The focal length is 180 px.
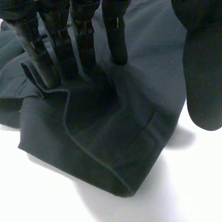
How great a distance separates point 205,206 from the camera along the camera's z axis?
0.597ft

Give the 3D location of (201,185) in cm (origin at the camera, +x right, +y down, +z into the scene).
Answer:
(9.9, 8.2, 19.3)

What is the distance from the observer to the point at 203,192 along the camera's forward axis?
0.19m

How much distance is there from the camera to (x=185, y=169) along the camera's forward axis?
0.673ft

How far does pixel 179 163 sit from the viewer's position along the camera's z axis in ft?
0.69

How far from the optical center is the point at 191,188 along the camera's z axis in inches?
7.63

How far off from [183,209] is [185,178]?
0.03 metres

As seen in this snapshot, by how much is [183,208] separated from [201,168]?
49 mm

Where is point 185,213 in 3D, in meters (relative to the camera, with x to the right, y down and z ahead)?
(0.076, 0.105, 0.182)

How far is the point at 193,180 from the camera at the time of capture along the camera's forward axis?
0.20 meters

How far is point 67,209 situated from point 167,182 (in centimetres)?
11.7

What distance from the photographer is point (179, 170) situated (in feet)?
0.68

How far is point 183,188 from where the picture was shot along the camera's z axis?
195 millimetres

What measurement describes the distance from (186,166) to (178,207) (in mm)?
45

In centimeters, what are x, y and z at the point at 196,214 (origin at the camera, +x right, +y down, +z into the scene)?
(8.7, 10.6, 17.9)

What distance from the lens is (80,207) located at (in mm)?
202

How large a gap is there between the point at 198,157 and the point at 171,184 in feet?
0.15
